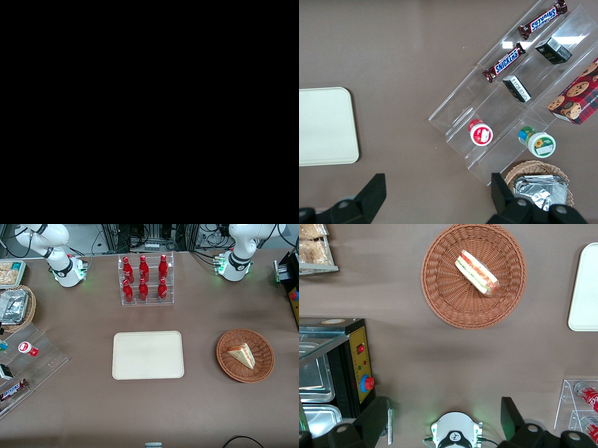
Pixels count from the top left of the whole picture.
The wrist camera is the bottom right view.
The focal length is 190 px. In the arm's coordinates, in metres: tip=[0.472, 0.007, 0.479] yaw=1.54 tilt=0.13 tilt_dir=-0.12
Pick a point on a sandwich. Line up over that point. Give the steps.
Sandwich: at (477, 272)
Spot straight below the gripper: (456, 312)
Gap right in the image ≈ 0.055 m
Gap up in the image ≈ 0.115 m
Image right, in the arm's axes = (cos(yaw), sin(yaw)) = (cos(1.54), sin(1.54)) = (0.031, 1.000)
Image up, in the arm's axes = (-sin(yaw), cos(yaw)) = (-1.000, 0.031)
Move = gap right × image right + gap up × image up = 0.055 × (0.031, 1.000) + 0.115 × (-1.000, 0.031) = (-0.113, 0.059) m
Goal = tip + move = (0.472, 0.007) + (-0.113, 0.059) = (0.359, 0.066) m
Length of the move = √((-0.113)² + 0.059²) = 0.127 m
Already lined up (within 0.02 m)? 0.127 ≥ 0.02, so no
